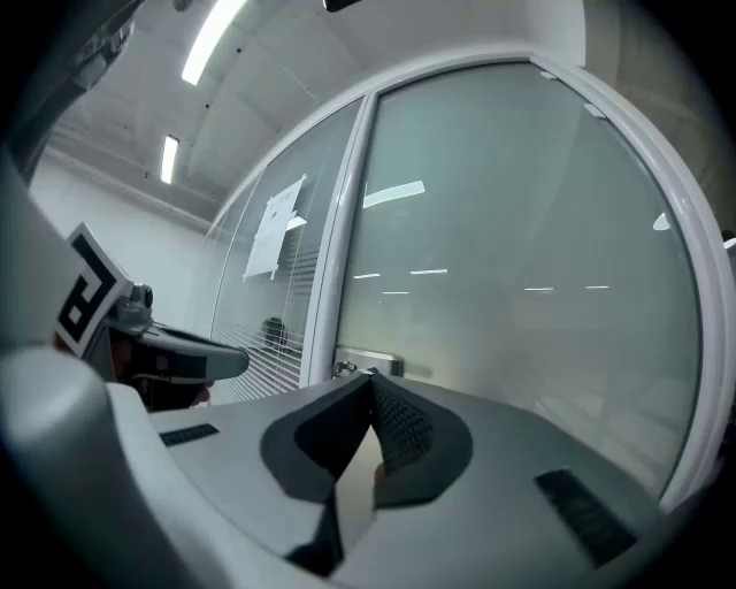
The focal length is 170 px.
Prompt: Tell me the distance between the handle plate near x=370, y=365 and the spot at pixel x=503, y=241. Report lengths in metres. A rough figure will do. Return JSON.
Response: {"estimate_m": 0.37}

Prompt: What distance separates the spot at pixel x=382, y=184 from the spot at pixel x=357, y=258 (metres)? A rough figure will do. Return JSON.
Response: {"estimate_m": 0.24}

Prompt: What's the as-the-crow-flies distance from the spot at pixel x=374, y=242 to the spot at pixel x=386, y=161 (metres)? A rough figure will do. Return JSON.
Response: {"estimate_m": 0.30}

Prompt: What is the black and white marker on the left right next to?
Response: Another grey and black gripper-like device

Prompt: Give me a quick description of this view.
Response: A fisheye view past grey gripper jaws with dark pads, facing a frosted glass door with a white frame in a room with ceiling lights.

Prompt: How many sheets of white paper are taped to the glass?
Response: There is one sheet taped to the glass.

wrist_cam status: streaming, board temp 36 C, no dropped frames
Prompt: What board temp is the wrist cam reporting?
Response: 36 C

